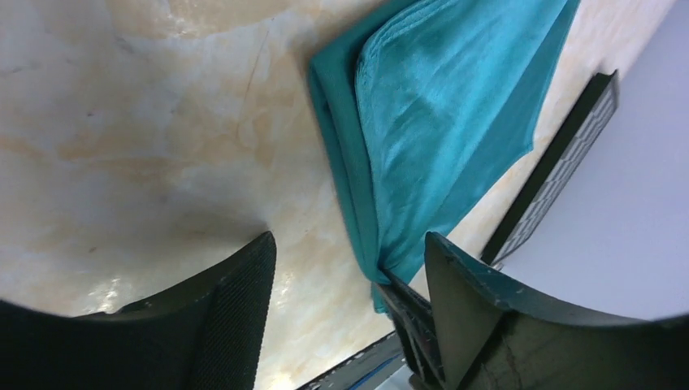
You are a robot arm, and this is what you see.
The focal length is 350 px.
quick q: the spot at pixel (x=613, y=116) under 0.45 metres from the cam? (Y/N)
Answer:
N
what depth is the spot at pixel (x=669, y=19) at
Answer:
0.642 metres
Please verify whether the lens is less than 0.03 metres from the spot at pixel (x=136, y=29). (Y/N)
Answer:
N
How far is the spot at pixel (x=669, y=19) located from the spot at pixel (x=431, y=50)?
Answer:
0.783 metres
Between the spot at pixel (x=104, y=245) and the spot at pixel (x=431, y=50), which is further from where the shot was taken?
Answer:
The spot at pixel (x=431, y=50)
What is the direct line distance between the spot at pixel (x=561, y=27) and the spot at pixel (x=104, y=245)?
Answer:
0.311 metres
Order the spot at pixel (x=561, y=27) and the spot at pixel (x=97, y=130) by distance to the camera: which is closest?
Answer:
The spot at pixel (x=97, y=130)
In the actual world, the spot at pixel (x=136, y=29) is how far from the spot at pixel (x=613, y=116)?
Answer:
0.852 metres
